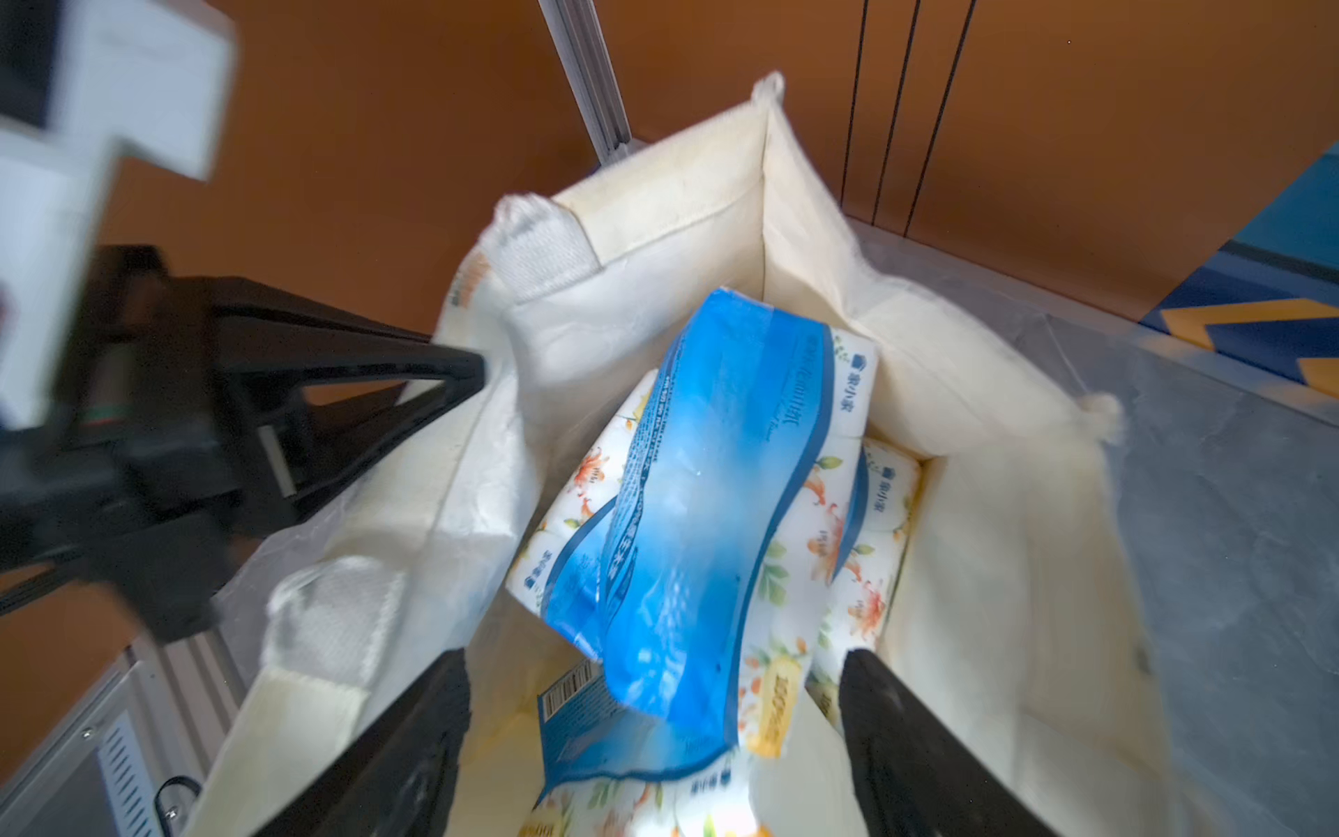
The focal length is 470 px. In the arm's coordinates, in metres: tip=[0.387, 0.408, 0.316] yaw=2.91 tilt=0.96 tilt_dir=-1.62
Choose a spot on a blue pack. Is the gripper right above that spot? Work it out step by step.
Blue pack: at (694, 506)
Spot straight below the gripper: (705, 675)
Error right in the picture ≈ -0.001 m
Error up in the picture ≈ 0.047 m
Picture right, in the arm's axes = (cos(yaw), sin(yaw)) = (cos(2.91), sin(2.91)) = (-0.973, 0.230)
Picture up, in the arm's axes = (-sin(yaw), cos(yaw)) = (-0.230, -0.973)
Move = error right * picture right + error up * picture up = -0.001 * (-0.973, 0.230) + 0.047 * (-0.230, -0.973) = (-0.010, -0.046) m
New position = tip + move = (0.387, 0.408) + (-0.010, -0.046) = (0.377, 0.362) m
Length of the move = sqrt((-0.010)^2 + (-0.046)^2) = 0.047 m
Lined up (within 0.02 m)? 0.047 >= 0.02, so no
